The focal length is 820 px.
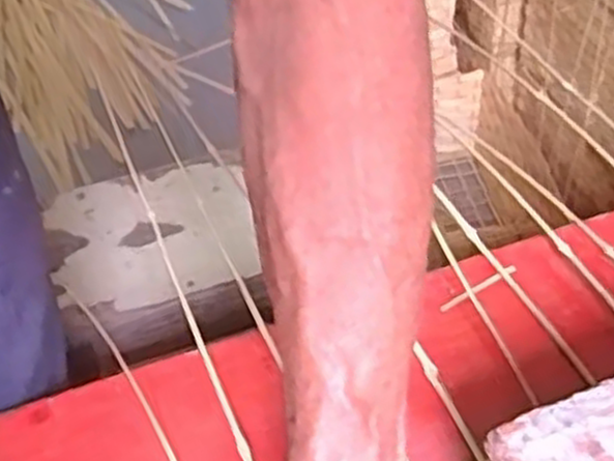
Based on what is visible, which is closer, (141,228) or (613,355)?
(613,355)

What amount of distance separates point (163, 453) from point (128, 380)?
58 millimetres

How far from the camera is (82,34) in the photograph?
1892 millimetres

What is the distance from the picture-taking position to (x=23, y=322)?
526mm

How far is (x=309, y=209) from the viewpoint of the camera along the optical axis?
293 millimetres

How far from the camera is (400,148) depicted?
28.8cm

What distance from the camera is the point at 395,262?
0.982ft

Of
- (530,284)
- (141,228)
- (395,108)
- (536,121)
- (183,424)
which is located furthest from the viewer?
(536,121)

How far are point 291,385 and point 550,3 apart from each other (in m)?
1.026

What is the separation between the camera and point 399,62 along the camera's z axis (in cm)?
27.7

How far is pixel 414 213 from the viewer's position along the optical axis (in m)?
0.298

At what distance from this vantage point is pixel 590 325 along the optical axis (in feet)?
1.791

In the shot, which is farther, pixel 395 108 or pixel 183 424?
pixel 183 424

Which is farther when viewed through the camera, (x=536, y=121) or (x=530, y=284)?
(x=536, y=121)

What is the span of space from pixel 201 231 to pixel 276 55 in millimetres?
578

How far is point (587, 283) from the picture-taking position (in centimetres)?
56.9

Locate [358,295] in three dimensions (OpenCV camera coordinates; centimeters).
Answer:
(1.9, 2.4, 30.3)

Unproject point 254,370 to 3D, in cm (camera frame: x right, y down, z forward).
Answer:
(-3.5, 9.2, 54.1)

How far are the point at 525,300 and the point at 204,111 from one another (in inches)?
48.26

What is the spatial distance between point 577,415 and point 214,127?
1.362 metres

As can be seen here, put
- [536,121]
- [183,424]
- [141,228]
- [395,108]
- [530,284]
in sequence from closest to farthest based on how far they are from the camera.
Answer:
1. [395,108]
2. [183,424]
3. [530,284]
4. [141,228]
5. [536,121]

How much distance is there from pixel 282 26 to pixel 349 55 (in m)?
0.026

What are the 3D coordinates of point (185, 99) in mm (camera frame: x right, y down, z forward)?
(-255, -275, 1722)
